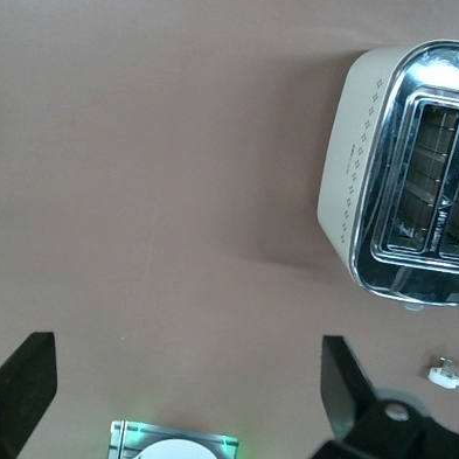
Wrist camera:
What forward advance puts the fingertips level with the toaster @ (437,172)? 26.6 cm in the pointing direction.
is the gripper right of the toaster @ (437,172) No.
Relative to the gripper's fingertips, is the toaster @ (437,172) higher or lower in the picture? The toaster @ (437,172) is higher in the picture.
